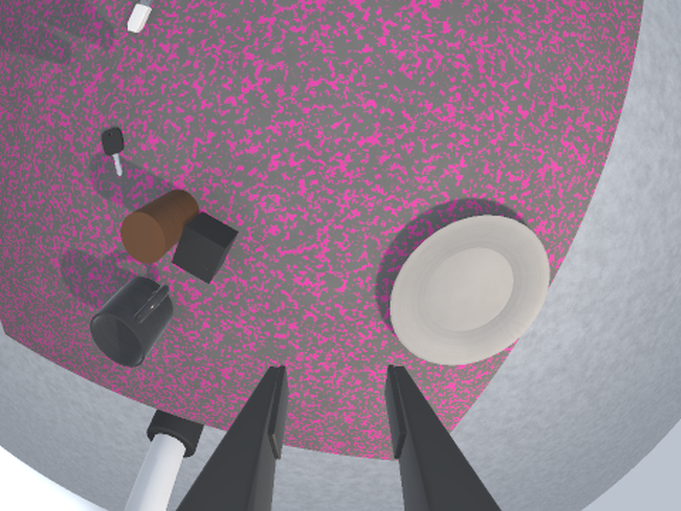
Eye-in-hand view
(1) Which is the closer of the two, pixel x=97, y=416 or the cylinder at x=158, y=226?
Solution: the cylinder at x=158, y=226
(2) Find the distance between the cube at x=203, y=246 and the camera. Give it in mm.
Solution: ~273 mm
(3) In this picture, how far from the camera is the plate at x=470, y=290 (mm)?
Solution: ~336 mm
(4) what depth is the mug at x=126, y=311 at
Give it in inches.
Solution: ~10.9 in
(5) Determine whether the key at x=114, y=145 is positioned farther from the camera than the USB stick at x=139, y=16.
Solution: yes
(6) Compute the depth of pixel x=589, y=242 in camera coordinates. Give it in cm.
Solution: ~110.2 cm
